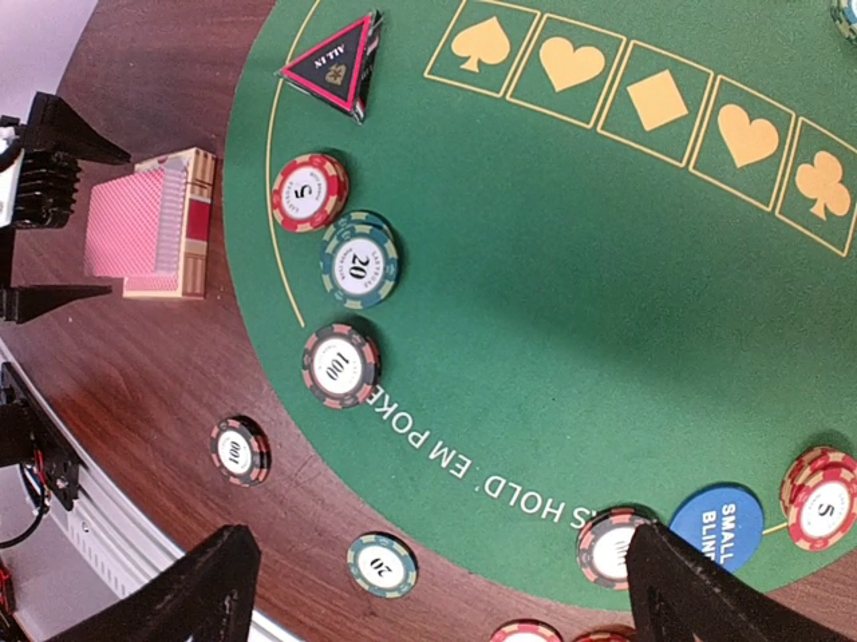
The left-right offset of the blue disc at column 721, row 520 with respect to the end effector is 13 cm right.
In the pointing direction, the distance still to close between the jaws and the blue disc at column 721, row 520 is 5 cm.
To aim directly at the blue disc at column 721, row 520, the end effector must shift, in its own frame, down.
